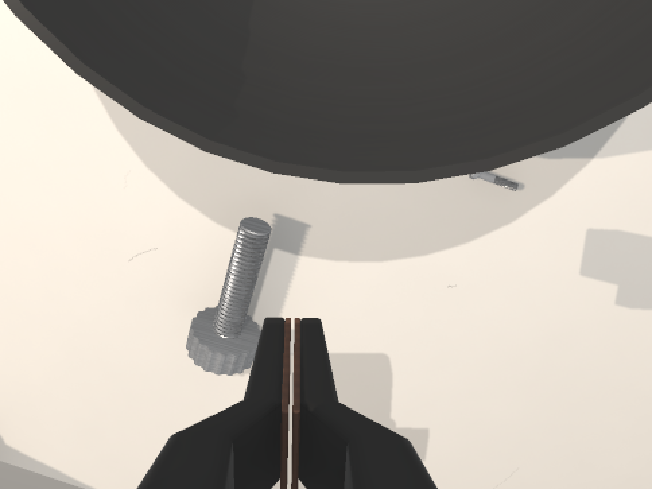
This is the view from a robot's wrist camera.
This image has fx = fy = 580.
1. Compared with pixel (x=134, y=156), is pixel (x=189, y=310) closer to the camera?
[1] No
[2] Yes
[1]
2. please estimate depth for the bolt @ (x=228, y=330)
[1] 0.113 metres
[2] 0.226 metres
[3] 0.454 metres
[2]
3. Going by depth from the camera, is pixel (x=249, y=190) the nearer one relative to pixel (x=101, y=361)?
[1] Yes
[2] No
[1]
